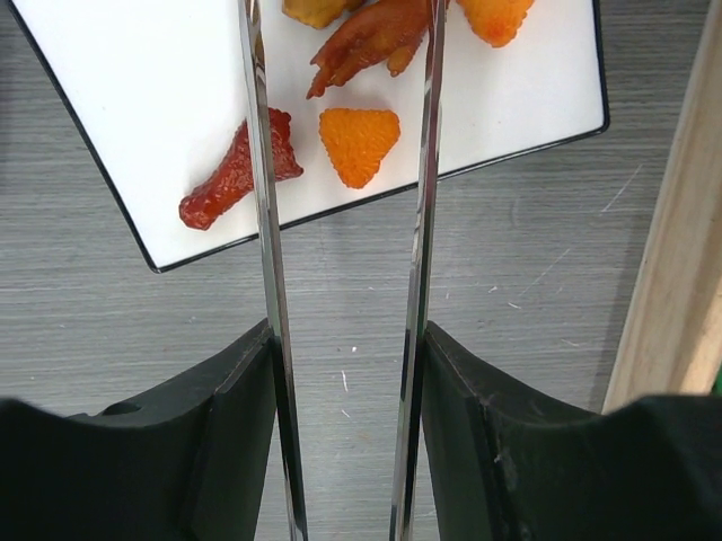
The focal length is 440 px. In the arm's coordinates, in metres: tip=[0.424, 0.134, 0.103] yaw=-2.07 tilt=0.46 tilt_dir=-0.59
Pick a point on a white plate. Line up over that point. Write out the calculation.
White plate: pixel (147, 72)
Going straight down, the gripper lands at: (342, 240)
Gap right in the image ≈ -0.079 m
Gap up in the image ≈ 0.080 m
Image right, in the arm's axes = (cos(yaw), sin(yaw)) = (cos(-2.07), sin(-2.07)) = (-0.479, -0.878)
Image up, in the arm's axes = (-sin(yaw), cos(yaw)) = (0.878, -0.479)
Move = gap right × image right + gap up × image up = -0.079 × (-0.479, -0.878) + 0.080 × (0.878, -0.479) = (0.108, 0.031) m
Target = tip + move = (0.424, 0.134) + (0.108, 0.031) = (0.532, 0.165) m
Distance to move = √(0.108² + 0.031²) = 0.112 m
Lined up before the move (within 0.02 m)? 0.112 ≥ 0.02, so no
